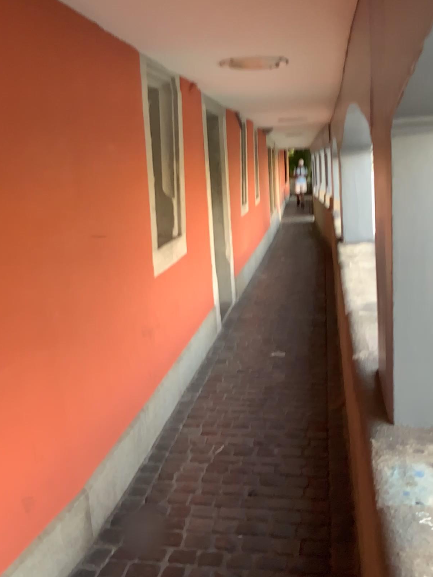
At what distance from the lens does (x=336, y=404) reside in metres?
3.24

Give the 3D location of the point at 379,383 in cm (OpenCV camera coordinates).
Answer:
(55, 32, 190)

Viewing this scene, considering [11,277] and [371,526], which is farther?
[11,277]

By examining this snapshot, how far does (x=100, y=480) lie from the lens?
89.8 inches

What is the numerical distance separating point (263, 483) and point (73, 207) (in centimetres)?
141

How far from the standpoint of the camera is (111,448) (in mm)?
2427

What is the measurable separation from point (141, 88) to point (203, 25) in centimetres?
68

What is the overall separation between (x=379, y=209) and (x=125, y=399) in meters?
1.51

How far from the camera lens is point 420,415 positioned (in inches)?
64.3

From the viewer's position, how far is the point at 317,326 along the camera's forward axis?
486 centimetres

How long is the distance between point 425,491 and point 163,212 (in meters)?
2.43

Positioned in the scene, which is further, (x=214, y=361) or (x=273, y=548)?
(x=214, y=361)

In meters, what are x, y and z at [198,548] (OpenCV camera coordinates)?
(-0.07, 0.95, 2.08)

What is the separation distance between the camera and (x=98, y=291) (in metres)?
2.35

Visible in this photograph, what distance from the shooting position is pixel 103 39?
7.93ft

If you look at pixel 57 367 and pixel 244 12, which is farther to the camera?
pixel 244 12

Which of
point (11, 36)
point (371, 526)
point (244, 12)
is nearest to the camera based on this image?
point (371, 526)

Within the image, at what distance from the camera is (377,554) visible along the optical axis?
1.26 metres

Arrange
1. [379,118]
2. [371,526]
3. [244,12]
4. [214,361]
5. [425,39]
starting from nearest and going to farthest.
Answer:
[425,39]
[371,526]
[379,118]
[244,12]
[214,361]

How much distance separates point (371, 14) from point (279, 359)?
2.76m

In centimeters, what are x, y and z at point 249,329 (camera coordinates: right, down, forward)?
(28, 35, 488)

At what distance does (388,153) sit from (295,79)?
108 inches

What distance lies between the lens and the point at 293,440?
2883 millimetres
